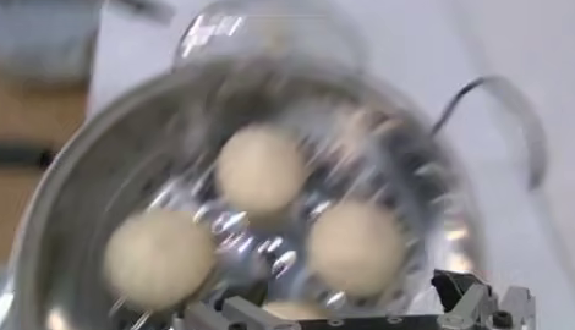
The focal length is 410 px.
[INFO] measured distance the surface at x=321, y=33 to the surface at x=297, y=271 (centimeters): 48
[INFO] nearest to cam (the surface at x=571, y=194|the surface at x=110, y=229): surface at x=110, y=229
[INFO] the surface at x=321, y=33 z-depth (centimeters): 69
[INFO] the surface at x=469, y=81 depth (from camera) (centimeters): 62
[INFO] camera depth of the surface at x=297, y=271 (centimeters): 33
